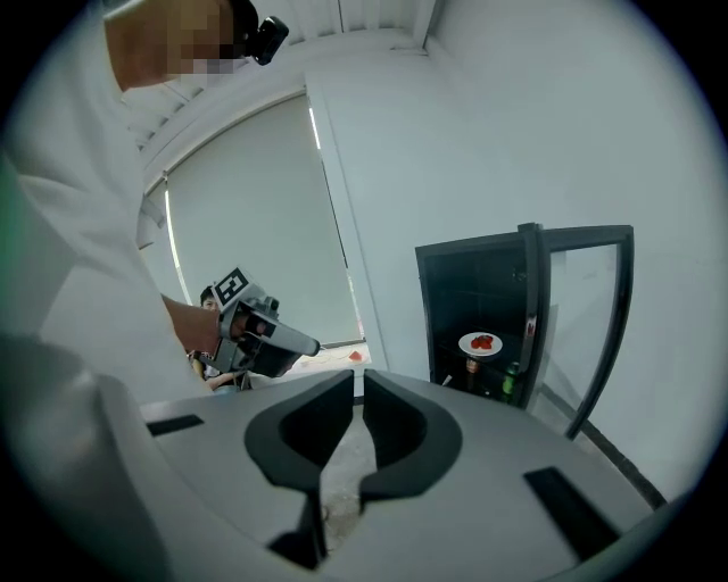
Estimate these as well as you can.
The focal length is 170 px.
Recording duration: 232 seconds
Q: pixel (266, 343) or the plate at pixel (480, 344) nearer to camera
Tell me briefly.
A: The nearer to the camera, of pixel (266, 343) and the plate at pixel (480, 344), is pixel (266, 343).
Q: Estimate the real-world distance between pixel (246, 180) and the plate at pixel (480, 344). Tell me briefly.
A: Measured point to point, pixel (246, 180) and the plate at pixel (480, 344) are 1761 mm apart.
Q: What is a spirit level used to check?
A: Whether a surface is level
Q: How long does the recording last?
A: The recording lasts 232 seconds.
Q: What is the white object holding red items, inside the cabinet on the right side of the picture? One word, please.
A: Plate
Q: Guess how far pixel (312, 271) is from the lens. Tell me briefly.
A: The estimated depth of pixel (312, 271) from the camera is 1181 mm.
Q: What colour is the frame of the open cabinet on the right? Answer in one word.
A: Black
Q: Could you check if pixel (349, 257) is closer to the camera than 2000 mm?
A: Yes.
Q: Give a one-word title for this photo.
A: Gripper
